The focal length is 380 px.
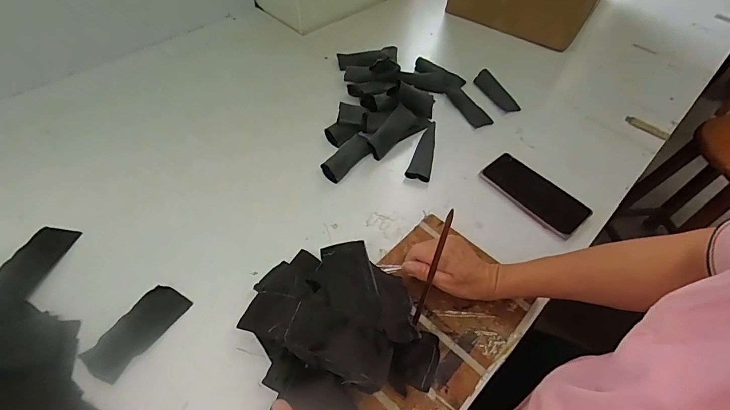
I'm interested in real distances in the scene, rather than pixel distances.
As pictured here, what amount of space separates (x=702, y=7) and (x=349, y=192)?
1135 mm

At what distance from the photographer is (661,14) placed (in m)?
1.00

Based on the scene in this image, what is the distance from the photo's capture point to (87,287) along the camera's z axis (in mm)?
477

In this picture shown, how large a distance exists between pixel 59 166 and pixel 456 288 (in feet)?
2.04

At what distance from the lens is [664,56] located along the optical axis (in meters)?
0.87

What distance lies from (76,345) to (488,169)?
59.4 centimetres

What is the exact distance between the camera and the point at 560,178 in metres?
0.62

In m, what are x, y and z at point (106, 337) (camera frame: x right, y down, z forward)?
(-0.294, 0.151, 0.435)

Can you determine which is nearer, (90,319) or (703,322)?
(703,322)

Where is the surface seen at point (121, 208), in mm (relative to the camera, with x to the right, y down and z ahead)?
(-350, 5, 551)

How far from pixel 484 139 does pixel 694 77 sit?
555 millimetres

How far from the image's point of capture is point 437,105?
722 millimetres

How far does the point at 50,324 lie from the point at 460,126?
651mm

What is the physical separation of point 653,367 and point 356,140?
495 mm

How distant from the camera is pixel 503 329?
46.5 centimetres

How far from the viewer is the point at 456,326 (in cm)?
46.1

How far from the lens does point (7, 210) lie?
539 mm

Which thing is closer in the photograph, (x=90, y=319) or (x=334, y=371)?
(x=334, y=371)

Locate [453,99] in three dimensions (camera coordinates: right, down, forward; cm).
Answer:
(17.0, -20.1, 73.2)

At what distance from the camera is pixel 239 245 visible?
52.7cm

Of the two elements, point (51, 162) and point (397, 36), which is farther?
point (397, 36)

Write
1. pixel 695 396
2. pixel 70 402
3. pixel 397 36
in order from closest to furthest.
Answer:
pixel 695 396
pixel 70 402
pixel 397 36

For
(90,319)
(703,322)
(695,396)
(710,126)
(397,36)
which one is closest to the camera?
(695,396)
